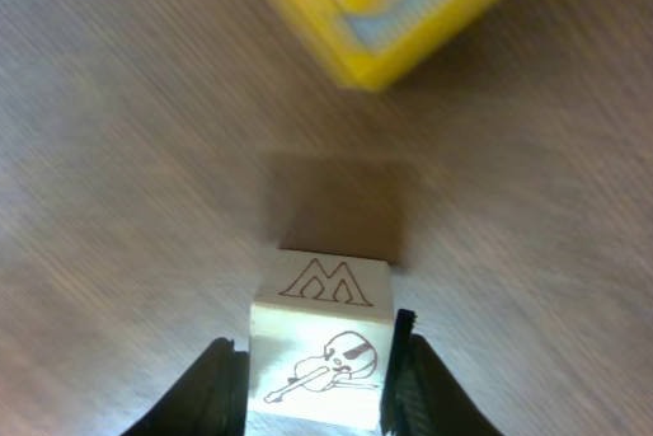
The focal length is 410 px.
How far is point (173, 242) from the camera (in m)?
0.121
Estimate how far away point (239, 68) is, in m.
0.102
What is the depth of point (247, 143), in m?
0.108
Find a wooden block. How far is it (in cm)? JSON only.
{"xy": [323, 312], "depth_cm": 8.7}
